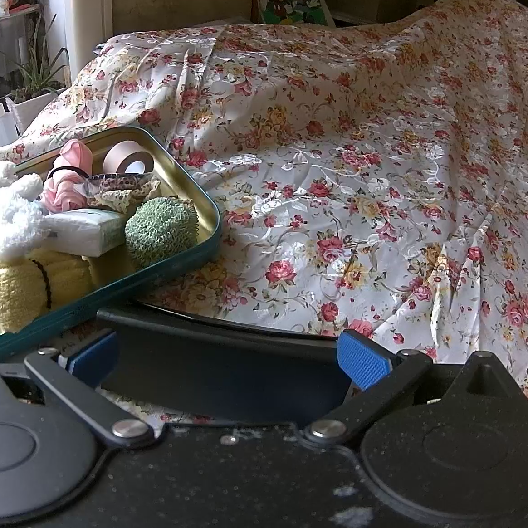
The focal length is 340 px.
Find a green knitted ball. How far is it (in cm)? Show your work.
Pixel: (163, 227)
Edge pixels: (126, 242), (196, 214)
Apparent size = √((196 - 126)² + (242 - 214)²) = 75 px
Physical size ≈ 5.9 cm
Depth = focal length · physical size / apparent size = 340 · 5.9 / 75 = 26.7 cm
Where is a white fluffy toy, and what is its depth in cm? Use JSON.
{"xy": [2, 217], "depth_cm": 20.1}
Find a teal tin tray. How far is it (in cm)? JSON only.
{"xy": [118, 268], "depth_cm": 26.4}
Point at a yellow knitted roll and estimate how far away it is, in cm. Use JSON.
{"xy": [14, 289], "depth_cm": 18.6}
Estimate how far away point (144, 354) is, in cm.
19.3
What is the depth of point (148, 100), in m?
0.367
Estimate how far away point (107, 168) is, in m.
0.312
